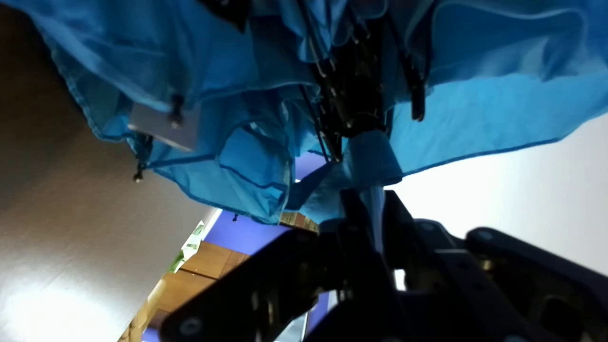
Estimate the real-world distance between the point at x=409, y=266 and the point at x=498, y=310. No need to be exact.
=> 2 inches
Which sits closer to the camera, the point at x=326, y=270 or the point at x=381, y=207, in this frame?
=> the point at x=326, y=270
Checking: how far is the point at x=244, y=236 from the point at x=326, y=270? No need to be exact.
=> 190 inches
